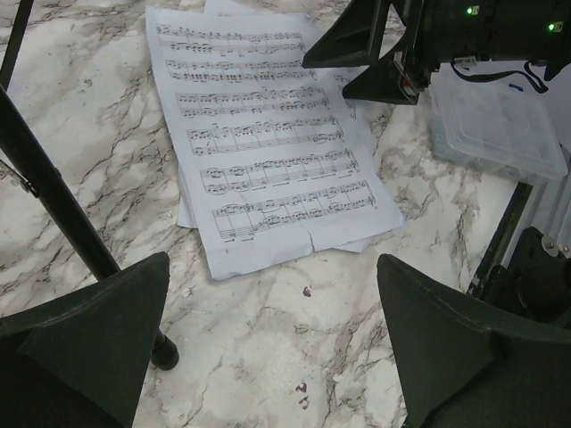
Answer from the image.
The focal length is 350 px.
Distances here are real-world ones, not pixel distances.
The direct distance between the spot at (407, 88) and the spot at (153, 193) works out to 26 cm.
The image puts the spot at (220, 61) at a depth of 38 cm.
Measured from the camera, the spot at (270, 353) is 29 cm away.
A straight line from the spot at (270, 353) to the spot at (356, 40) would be 28 cm long.
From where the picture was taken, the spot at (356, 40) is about 30 cm away.
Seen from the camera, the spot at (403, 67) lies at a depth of 31 cm.
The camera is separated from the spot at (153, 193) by 30 cm.
